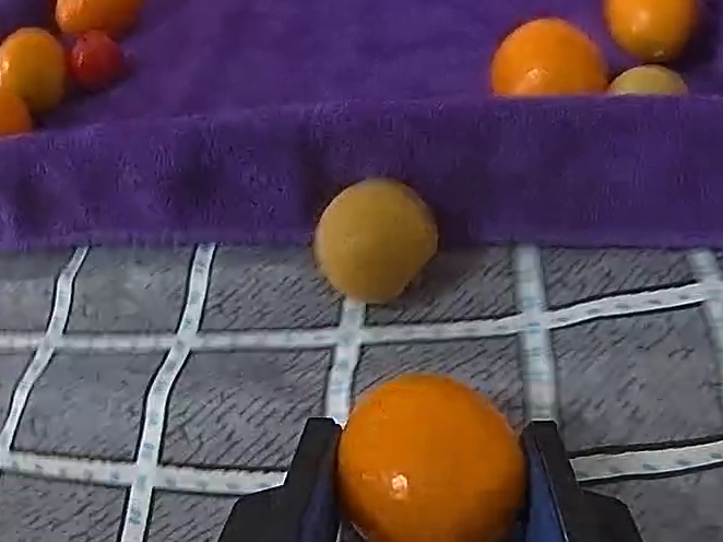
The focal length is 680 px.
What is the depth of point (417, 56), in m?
0.22
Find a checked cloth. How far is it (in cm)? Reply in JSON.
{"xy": [92, 455], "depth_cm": 13.5}
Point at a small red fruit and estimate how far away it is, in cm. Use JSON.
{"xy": [97, 56], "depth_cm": 23.0}
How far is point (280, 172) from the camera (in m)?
0.16
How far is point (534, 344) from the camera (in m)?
0.14
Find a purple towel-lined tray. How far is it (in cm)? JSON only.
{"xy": [310, 171], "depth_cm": 15.8}
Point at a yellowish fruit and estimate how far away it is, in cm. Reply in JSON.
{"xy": [376, 242], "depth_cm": 14.8}
